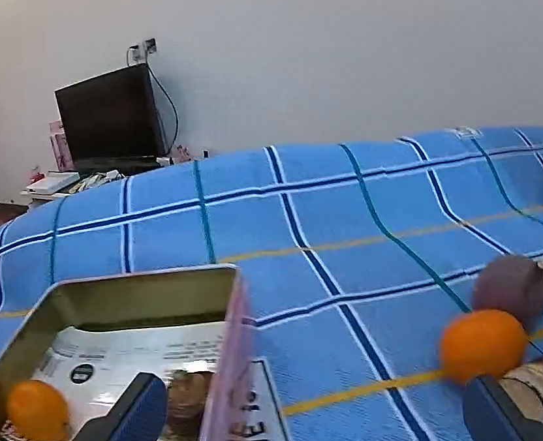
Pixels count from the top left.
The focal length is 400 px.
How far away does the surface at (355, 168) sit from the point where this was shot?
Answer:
Its depth is about 39.5 cm.
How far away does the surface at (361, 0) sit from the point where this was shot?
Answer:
Its depth is about 120.2 cm.
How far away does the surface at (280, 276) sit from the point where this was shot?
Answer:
Its depth is about 30.4 cm.
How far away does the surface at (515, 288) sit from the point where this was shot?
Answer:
Its depth is about 19.4 cm.
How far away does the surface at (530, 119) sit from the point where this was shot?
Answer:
Its depth is about 107.7 cm.
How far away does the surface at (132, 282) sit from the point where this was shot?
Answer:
Its depth is about 25.9 cm.
